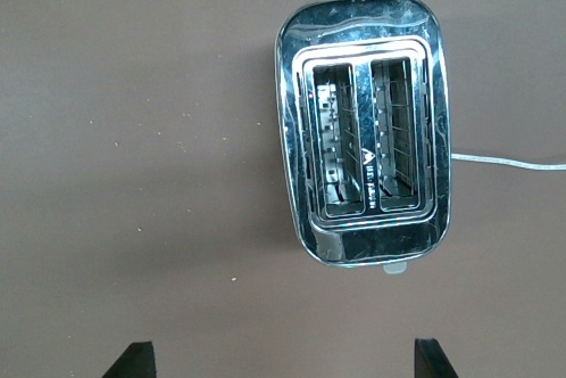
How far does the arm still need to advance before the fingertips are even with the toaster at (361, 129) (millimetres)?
Roughly 252 mm.

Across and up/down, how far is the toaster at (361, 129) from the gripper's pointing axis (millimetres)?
Right by 57 mm; up by 84 mm.

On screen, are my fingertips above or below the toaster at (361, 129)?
Below.

